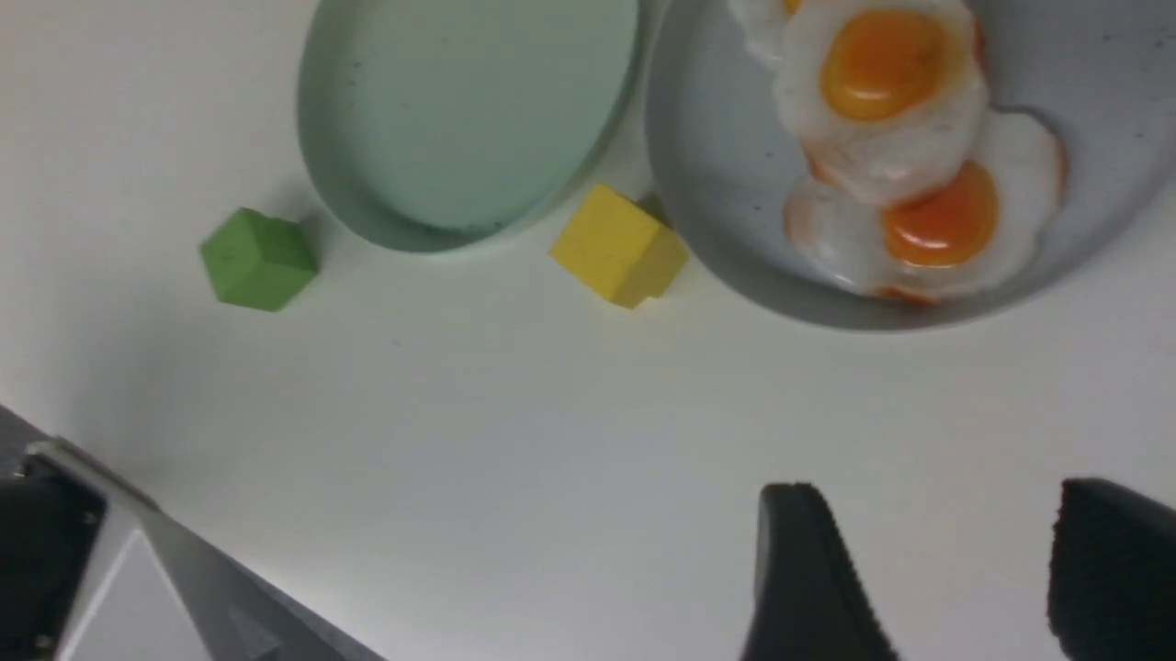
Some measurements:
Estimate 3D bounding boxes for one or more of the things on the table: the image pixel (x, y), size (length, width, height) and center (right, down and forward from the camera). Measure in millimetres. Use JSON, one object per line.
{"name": "yellow cube", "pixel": [613, 246], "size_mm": [36, 34, 35], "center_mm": [16, -30, 326]}

